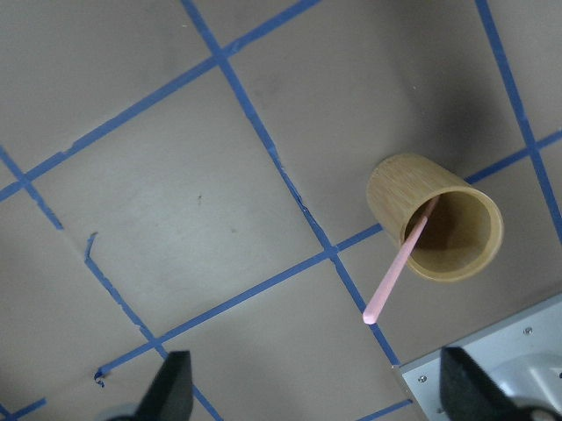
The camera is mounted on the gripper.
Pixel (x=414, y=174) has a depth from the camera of 14 in.
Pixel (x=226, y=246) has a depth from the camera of 18 in.
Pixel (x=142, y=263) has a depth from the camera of 18 in.
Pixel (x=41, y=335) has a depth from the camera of 20 in.
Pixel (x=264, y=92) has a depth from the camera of 16 in.
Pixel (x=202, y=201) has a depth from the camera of 17 in.
